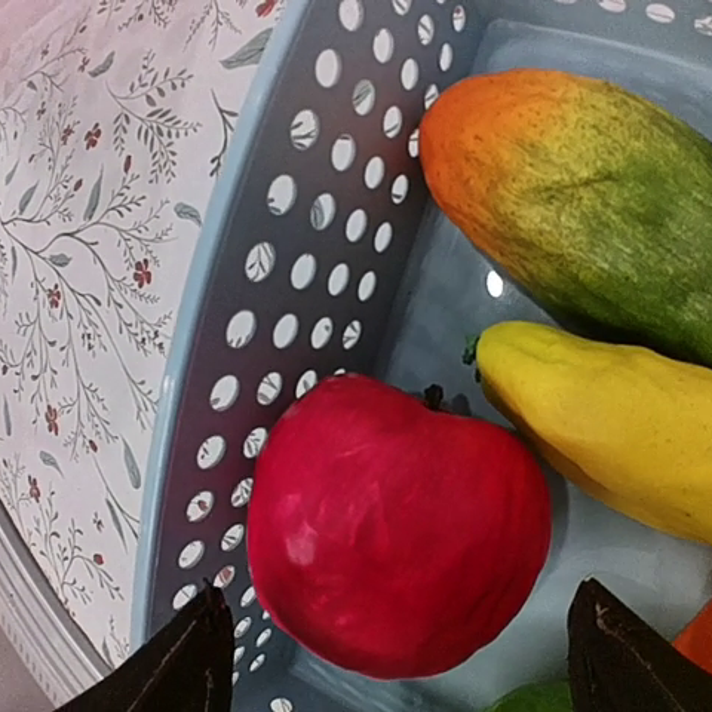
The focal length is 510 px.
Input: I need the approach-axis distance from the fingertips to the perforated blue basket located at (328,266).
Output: 58 mm
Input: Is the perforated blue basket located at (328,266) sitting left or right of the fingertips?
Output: left
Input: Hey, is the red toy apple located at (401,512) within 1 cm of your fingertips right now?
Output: nope
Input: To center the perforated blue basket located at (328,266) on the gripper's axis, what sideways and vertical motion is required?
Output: left 17 mm, up 54 mm
